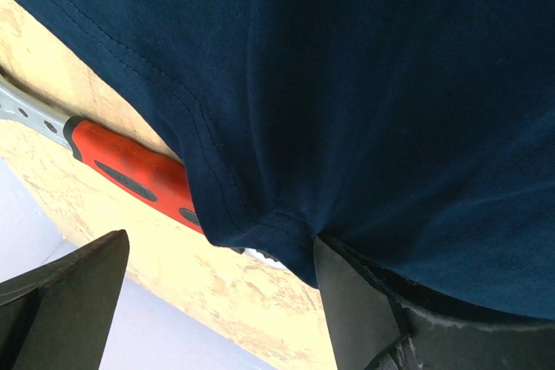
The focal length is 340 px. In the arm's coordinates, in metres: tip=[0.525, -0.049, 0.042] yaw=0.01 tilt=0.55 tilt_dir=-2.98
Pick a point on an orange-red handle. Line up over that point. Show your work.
Orange-red handle: pixel (145, 173)
Where the gripper would land: (221, 237)
Gap right in the picture: about -0.046 m
Gap up in the picture: about 0.007 m
Picture right, in the arm's axes = (cos(yaw), sin(yaw)) = (cos(0.01), sin(0.01)) = (1.000, 0.010)
Picture up, in the arm's axes = (-sin(yaw), cos(yaw)) = (-0.010, 1.000)
Move = gap right * picture right + gap up * picture up = -0.046 * (1.000, 0.010) + 0.007 * (-0.010, 1.000) = (-0.046, 0.007) m
New position = tip + move = (0.525, -0.049) + (-0.046, 0.007) = (0.479, -0.042) m
Distance to move = sqrt((-0.046)^2 + 0.007^2) = 0.047 m
Lined up before moving (within 0.02 m)? 0.047 >= 0.02, so no
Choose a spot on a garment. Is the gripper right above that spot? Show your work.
Garment: pixel (358, 109)
Where the gripper would land: (221, 237)
Gap right in the picture: about 0.034 m
Gap up in the picture: about 0.073 m
Picture right, in the arm's axes = (cos(yaw), sin(yaw)) = (cos(0.01), sin(0.01)) = (1.000, 0.010)
Picture up, in the arm's axes = (-sin(yaw), cos(yaw)) = (-0.010, 1.000)
Move = gap right * picture right + gap up * picture up = 0.034 * (1.000, 0.010) + 0.073 * (-0.010, 1.000) = (0.033, 0.073) m
New position = tip + move = (0.525, -0.049) + (0.033, 0.073) = (0.558, 0.024) m
Distance to move = sqrt(0.033^2 + 0.073^2) = 0.080 m
Lined up (within 0.02 m)? 0.080 >= 0.02, so no
